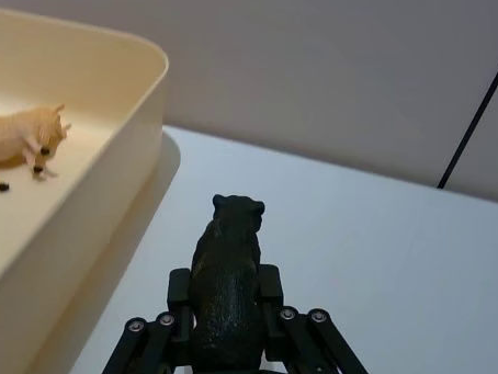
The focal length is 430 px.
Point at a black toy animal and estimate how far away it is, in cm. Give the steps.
Position in the image: (228, 339)
Edge pixels: (190, 283), (258, 282)
Size in the image = sqrt((258 - 190)^2 + (283 - 282)^2) = 68 px
Physical size: about 2.5 cm
Depth = focal length * physical size / size in the image = 430 * 2.5 / 68 = 15.8 cm
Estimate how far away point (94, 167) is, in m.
0.196
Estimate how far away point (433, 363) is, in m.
0.223
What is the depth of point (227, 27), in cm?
31.1
